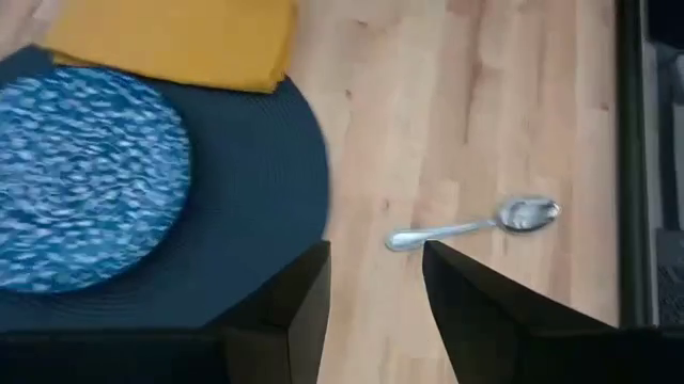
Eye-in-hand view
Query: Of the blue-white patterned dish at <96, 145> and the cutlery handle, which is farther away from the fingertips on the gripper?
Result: the blue-white patterned dish
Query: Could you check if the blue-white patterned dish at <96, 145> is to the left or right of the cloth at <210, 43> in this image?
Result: left
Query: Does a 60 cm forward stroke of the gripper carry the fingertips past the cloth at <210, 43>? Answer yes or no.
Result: yes
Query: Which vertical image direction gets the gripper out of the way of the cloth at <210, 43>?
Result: down
